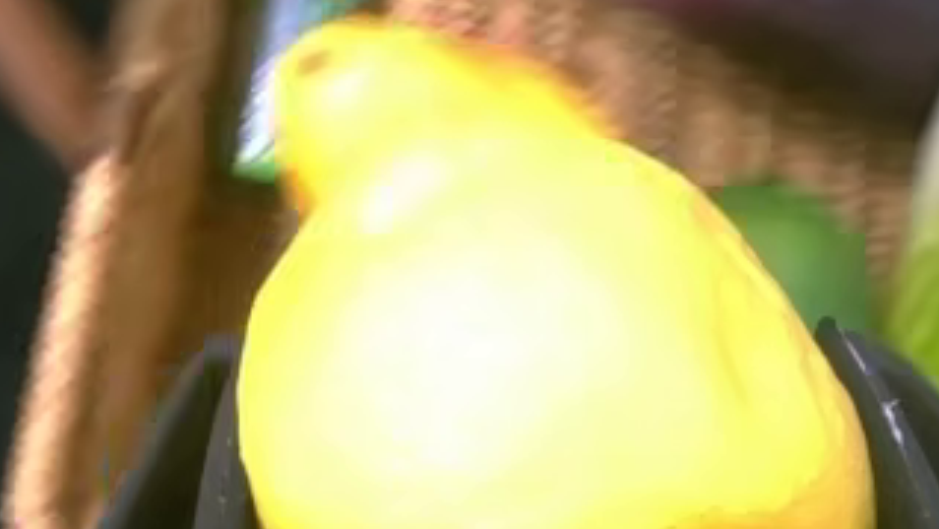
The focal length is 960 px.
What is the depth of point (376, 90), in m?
0.168
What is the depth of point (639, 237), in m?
0.093
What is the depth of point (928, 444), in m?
0.111
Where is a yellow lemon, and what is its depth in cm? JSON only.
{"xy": [547, 447], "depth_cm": 8.5}
